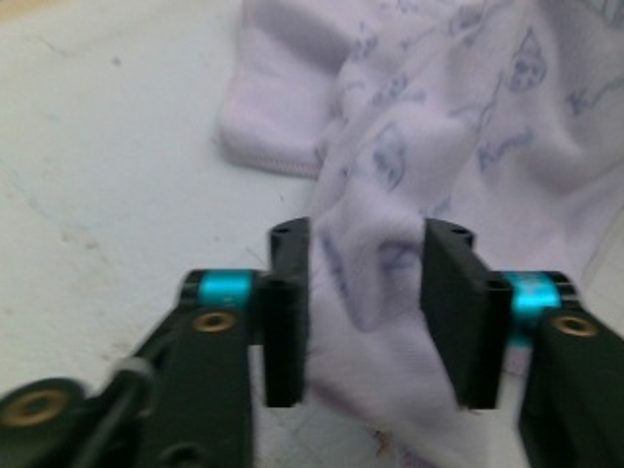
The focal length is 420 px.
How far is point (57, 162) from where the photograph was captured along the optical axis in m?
0.23

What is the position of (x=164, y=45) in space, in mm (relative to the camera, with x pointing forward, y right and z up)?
(289, -99, 127)

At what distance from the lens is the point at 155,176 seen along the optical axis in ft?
0.73

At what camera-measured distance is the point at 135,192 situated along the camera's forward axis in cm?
21.7

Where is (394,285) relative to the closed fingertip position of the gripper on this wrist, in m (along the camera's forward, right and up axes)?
(0.011, 0.011, -0.008)

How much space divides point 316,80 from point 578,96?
0.15 meters

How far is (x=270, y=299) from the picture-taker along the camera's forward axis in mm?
78

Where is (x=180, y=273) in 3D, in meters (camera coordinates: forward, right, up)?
(0.191, -0.059, -0.018)

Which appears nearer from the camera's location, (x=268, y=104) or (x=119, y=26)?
(x=268, y=104)

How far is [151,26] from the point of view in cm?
30.2

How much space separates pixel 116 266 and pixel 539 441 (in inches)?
7.02

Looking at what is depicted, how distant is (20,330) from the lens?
0.17m

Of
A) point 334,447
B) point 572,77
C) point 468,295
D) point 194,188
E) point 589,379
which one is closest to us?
point 589,379

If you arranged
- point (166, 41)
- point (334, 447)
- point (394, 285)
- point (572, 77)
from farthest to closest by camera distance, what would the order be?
point (166, 41) → point (572, 77) → point (334, 447) → point (394, 285)

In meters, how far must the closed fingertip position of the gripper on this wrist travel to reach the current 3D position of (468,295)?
0.04

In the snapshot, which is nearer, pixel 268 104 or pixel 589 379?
pixel 589 379

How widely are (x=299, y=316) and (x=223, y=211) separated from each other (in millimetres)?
141

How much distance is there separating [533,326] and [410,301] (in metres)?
0.05

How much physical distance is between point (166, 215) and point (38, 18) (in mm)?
212

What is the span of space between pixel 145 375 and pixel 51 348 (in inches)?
5.42

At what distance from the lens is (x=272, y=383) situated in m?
0.08

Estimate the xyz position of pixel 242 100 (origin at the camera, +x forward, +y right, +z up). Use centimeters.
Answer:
(25.8, -4.2, 8.1)

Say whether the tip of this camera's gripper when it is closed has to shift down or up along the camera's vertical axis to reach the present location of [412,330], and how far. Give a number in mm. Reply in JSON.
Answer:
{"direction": "down", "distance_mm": 20}

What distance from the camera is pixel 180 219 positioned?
0.682 feet

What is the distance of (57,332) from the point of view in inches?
6.89

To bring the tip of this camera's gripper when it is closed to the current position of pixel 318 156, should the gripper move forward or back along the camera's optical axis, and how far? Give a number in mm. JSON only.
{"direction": "forward", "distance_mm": 115}
